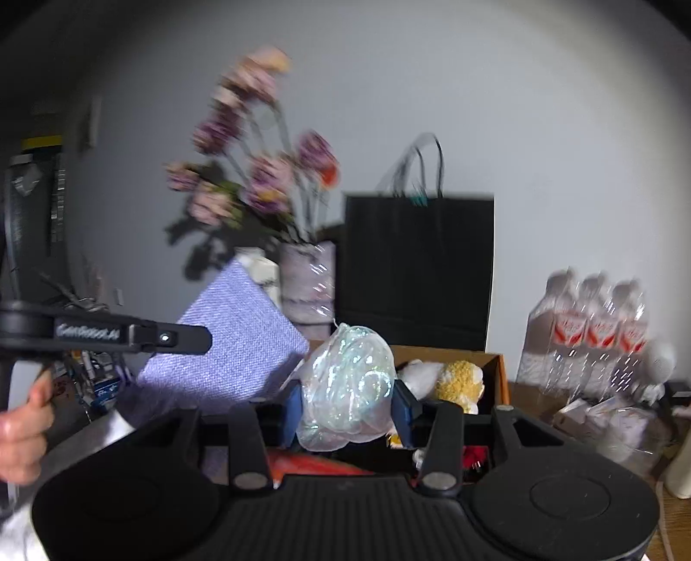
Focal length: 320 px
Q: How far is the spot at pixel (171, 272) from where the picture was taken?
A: about 1008 millimetres
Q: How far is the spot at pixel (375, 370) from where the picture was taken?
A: about 131 millimetres
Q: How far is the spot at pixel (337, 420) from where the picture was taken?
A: about 121 millimetres
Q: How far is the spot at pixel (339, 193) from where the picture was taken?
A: about 614 millimetres
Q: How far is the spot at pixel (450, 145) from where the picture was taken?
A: about 489 millimetres
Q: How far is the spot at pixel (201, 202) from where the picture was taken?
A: about 491 millimetres
